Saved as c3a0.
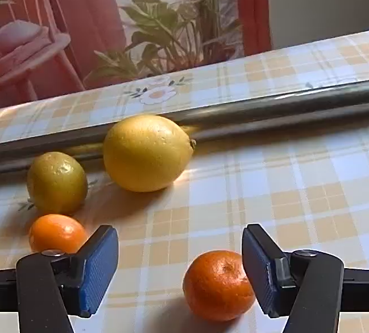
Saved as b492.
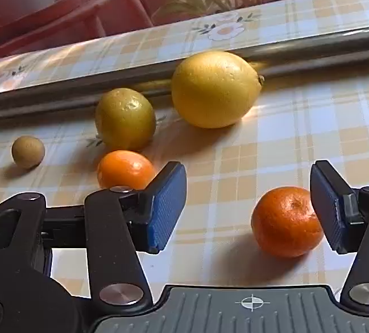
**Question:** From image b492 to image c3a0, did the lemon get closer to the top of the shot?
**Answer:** no

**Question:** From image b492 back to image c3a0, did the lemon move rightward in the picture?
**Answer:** no

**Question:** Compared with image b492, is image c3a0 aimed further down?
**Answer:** no

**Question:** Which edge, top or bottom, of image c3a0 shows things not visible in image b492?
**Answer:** top

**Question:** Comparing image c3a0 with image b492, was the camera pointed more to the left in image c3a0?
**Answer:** no

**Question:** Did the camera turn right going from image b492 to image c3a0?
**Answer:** yes

